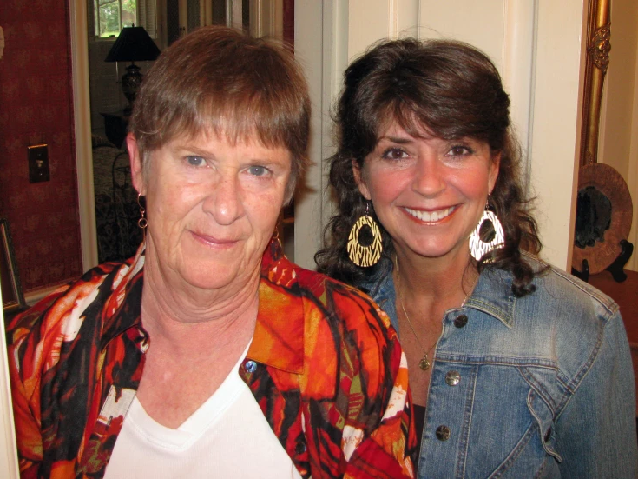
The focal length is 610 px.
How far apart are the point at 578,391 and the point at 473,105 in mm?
635

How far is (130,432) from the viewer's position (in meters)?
1.14

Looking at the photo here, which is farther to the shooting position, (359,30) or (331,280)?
(359,30)

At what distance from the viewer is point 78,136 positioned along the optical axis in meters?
3.21

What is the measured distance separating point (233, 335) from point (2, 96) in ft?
7.49

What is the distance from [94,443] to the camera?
3.63 feet

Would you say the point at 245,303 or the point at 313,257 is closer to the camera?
the point at 245,303

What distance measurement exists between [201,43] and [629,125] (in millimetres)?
2783

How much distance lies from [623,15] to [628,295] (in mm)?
1392

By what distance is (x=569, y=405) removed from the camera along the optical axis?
1.28 m

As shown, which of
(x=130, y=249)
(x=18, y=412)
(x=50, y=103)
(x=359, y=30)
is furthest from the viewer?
(x=130, y=249)

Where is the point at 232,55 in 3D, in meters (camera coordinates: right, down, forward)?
(-0.16, -0.33, 1.09)

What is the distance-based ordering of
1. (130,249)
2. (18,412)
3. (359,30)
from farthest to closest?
(130,249)
(359,30)
(18,412)

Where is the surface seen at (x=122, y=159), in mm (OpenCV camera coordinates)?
(-1424, -580, 4423)

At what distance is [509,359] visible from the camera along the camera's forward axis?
1.33m

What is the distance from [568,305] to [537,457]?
0.33 metres

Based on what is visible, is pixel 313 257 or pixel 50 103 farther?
pixel 50 103

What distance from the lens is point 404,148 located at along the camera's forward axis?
1299 millimetres

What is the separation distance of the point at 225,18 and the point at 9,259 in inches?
122

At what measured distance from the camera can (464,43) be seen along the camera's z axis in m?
1.33

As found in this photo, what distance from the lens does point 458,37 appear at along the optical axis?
1.43 metres

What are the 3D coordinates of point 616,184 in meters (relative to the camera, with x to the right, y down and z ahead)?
(1.24, -0.23, 2.54)

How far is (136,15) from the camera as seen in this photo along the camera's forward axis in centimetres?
533
